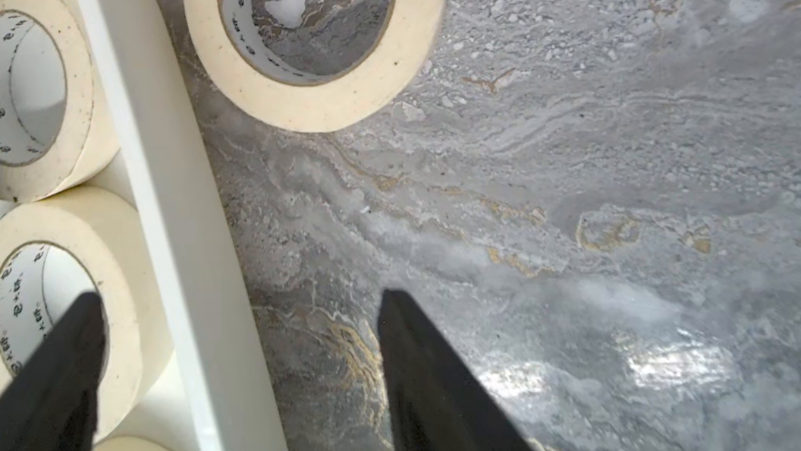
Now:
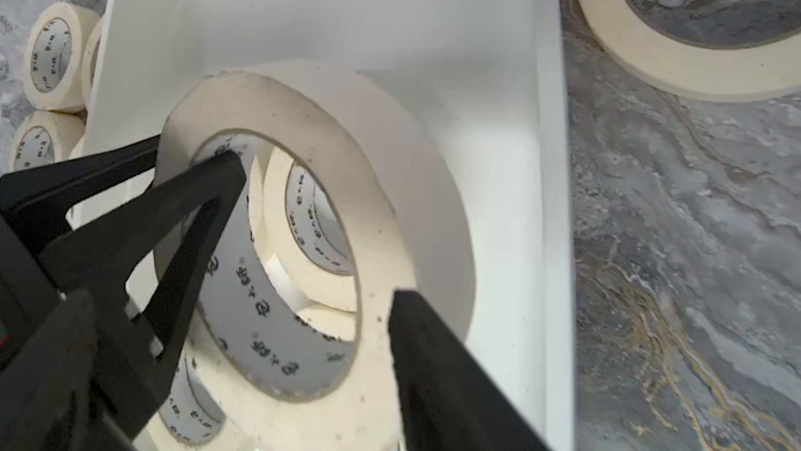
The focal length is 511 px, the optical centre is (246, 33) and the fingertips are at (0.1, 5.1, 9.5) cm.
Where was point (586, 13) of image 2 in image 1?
[209, 71]
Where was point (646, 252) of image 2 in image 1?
[338, 285]
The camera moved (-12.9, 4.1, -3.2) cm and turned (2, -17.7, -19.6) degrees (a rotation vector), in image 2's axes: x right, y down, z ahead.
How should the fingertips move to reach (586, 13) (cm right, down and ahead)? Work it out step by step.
In image 1: (209, 71)
Lens distortion: small
With the camera's turn undone = (209, 71) rotated by (-2, 17.7, 19.6) degrees = (352, 102)
Parallax in x = 352 - 586 = -234 px
Pixels from centre = 352 - 246 = 106 px
Depth = (focal length × move right - pixels from centre × move ahead) / parallax = (511 × (-12.9) - 106 × (-3.2)) / (-234) = (-6591.9 - (-339.2)) / (-234) = -6252.7 / (-234) = 26.7 cm
Right of the camera = (x - centre x) × depth / focal length = (586 - 246) × 26.7 / 511 = 17.8 cm
Down from the camera = (y - centre y) × depth / focal length = (13 - 33) × 26.7 / 511 = -1.0 cm
From the fingertips = (right, down, depth) - fingertips = (17.8, -1.0, 26.7) - (0.1, 5.1, 9.5) = (17.7, -6.1, 17.2) cm
Between the fingers? no
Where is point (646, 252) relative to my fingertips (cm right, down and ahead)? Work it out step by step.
In image 1: (338, 285)
Lens distortion: small
With the camera's turn undone = (338, 285) rotated by (-2, 17.7, 19.6) degrees = (408, 376)
Parallax in x = 408 - 646 = -238 px
Pixels from centre = 408 - 246 = 162 px
Depth = (focal length × move right - pixels from centre × move ahead) / parallax = (511 × (-12.9) - 162 × (-3.2)) / (-238) = (-6591.9 - (-518.4)) / (-238) = -6073.5 / (-238) = 25.5 cm
Right of the camera ≈ 20.1 cm
Down from the camera ≈ 10.2 cm
From the fingertips = (right, down, depth) - fingertips = (20.1, 10.2, 25.5) - (0.1, 5.1, 9.5) = (20.0, 5.1, 16.0) cm
Between the fingers? no
